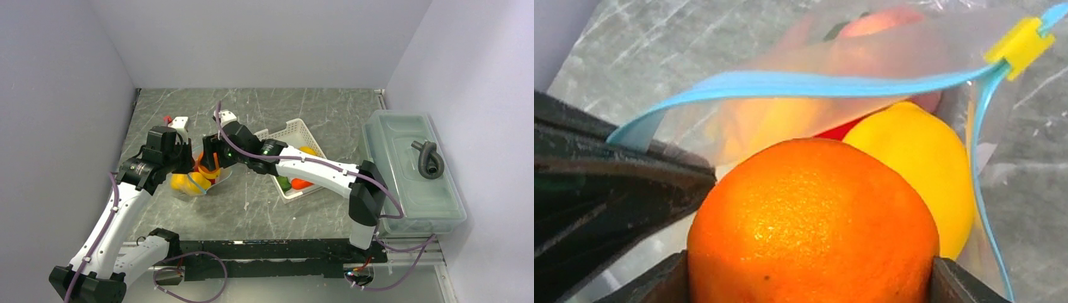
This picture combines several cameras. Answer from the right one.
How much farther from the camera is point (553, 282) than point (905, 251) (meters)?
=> Depth difference is 0.024 m.
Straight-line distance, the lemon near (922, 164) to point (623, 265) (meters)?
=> Roughly 0.322 m.
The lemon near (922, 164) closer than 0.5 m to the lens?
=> yes
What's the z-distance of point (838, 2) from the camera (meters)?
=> About 0.392 m from the camera.
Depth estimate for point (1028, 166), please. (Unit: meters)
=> Depth: 0.309 m.
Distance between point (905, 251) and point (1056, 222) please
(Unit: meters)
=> Close to 0.209 m.
